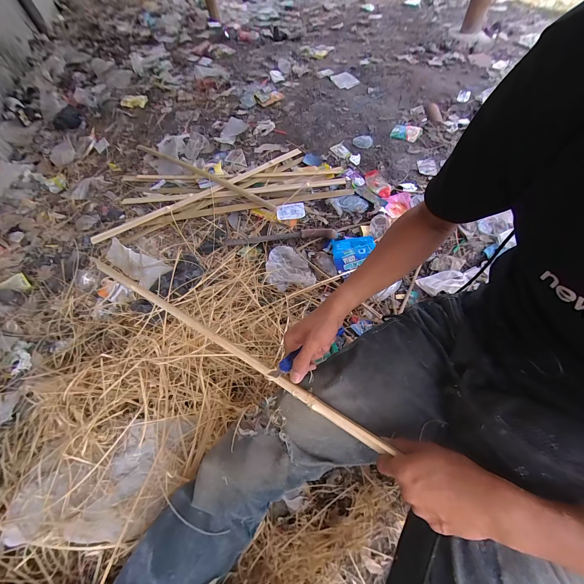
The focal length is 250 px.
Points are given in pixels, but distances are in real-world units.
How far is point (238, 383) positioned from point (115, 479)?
28.2cm

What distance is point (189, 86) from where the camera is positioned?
4.608 feet

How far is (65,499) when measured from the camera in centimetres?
47.1

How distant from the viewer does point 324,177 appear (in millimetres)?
1019

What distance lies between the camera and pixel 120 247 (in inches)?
34.34

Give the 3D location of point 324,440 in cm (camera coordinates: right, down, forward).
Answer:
(4.9, 22.1, 37.8)

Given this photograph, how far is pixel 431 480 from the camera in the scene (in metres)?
0.291

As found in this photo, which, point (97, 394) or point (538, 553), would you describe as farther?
point (97, 394)

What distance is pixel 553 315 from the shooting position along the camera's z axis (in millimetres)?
347

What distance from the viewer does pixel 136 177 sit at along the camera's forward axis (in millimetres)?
1106

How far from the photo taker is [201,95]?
4.482 feet

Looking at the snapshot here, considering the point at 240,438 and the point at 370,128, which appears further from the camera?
the point at 370,128

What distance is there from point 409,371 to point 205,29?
2.408 meters

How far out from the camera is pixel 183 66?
4.994 feet

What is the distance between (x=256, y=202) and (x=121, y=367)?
2.296ft

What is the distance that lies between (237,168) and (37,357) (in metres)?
0.963

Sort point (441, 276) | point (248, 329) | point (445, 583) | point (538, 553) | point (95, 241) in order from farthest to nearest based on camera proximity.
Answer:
1. point (95, 241)
2. point (441, 276)
3. point (248, 329)
4. point (445, 583)
5. point (538, 553)

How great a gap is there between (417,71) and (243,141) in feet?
3.296

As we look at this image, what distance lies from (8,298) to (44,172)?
75.0cm

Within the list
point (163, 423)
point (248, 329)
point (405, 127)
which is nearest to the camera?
point (163, 423)

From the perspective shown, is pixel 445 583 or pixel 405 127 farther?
pixel 405 127

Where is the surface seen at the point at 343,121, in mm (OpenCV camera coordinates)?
(242, -797, 1183)

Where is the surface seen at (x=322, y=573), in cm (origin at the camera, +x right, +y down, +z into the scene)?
(5.7, 52.1, 47.0)
